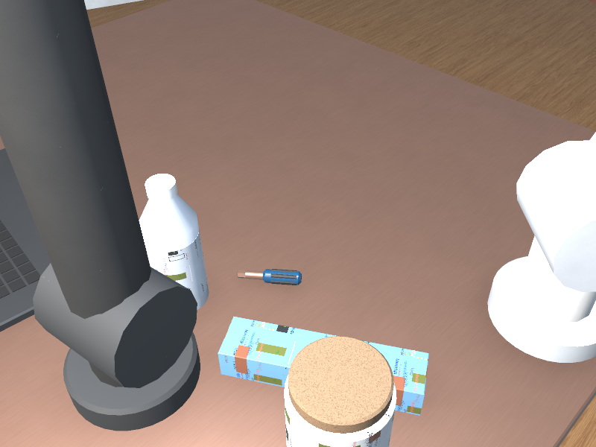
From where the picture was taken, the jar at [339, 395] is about 47.1 cm away.
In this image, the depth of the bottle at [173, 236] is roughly 63.0 cm.
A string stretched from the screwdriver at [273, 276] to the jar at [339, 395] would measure 27.1 cm.
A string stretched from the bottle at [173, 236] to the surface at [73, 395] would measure 17.7 cm.
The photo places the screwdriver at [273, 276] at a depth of 72.7 cm.
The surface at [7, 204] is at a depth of 83.9 cm.
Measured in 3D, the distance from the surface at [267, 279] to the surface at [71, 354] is 22.7 cm.
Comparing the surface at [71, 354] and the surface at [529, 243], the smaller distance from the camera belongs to the surface at [71, 354].
